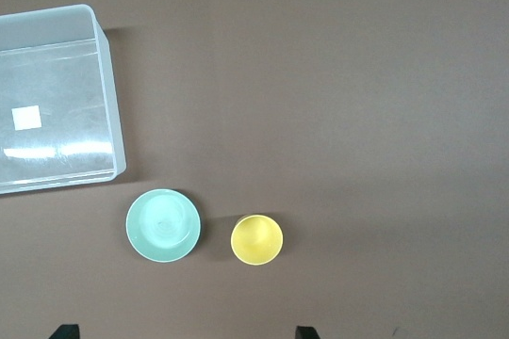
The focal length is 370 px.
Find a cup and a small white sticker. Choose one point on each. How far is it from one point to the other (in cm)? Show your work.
Cup: at (256, 236), depth ≈ 61.4 cm
Small white sticker: at (25, 117), depth ≈ 60.9 cm
Difference across the image ≈ 43.6 cm
Depth difference = 61.4 − 60.9 = 0.5 cm
Distance = √(difference across the image² + depth difference²) = √(43.6² + 0.5²) = 43.6 cm
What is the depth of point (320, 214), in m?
0.62
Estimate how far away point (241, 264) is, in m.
0.64
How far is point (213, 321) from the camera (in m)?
0.65
